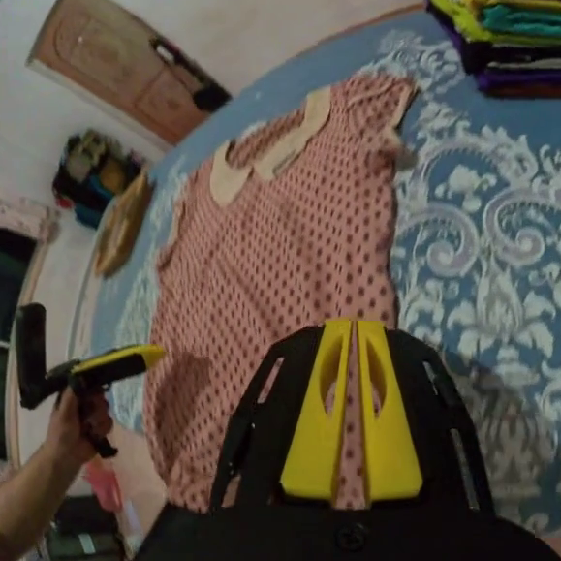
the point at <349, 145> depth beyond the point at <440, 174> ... 137 mm.
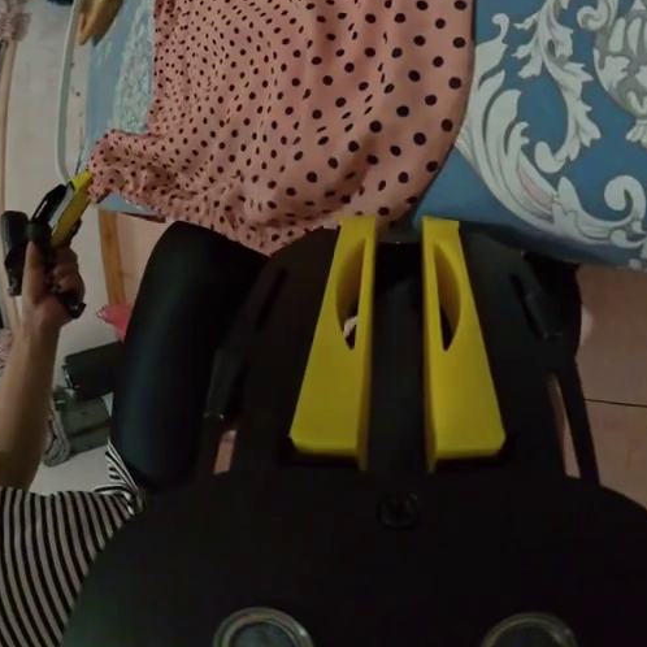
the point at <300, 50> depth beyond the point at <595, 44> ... 171 mm.
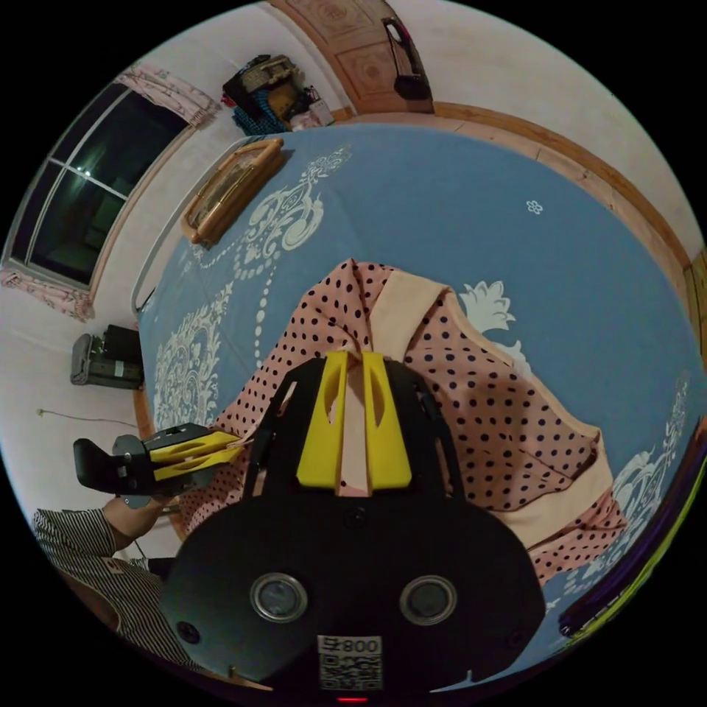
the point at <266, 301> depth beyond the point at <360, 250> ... 66 mm.
